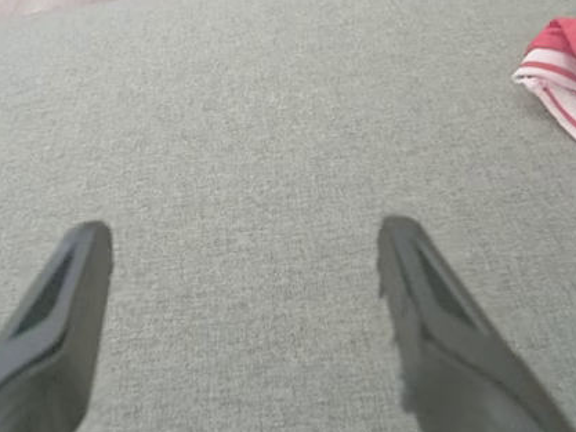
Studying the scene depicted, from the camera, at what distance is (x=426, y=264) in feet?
0.30

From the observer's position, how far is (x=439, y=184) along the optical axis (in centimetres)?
27.8

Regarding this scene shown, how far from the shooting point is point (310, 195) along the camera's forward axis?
0.928ft

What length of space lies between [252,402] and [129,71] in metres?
0.23

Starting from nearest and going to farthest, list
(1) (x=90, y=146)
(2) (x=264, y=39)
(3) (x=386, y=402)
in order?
(3) (x=386, y=402)
(1) (x=90, y=146)
(2) (x=264, y=39)

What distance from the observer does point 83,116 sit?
352 mm

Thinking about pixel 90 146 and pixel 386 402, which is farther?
pixel 90 146

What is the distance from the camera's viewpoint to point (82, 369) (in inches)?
3.26

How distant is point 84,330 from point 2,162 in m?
0.28

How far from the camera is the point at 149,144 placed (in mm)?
321

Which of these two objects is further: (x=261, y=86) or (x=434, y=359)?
(x=261, y=86)

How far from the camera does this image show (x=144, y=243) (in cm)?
27.3

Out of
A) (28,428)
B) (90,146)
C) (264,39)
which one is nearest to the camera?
(28,428)

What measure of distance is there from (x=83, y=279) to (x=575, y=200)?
223mm

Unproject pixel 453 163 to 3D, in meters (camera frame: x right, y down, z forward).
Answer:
(0.068, -0.022, 0.287)

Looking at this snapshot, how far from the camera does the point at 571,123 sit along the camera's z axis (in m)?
0.29

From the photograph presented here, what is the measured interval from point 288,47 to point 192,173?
0.385 feet

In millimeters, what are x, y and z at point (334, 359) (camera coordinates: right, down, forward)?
(15, 46, 231)

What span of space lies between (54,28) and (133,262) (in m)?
0.28

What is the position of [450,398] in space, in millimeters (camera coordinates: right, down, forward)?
(18, 20, 81)

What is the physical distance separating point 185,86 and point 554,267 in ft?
0.67

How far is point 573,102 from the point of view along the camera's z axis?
0.30m
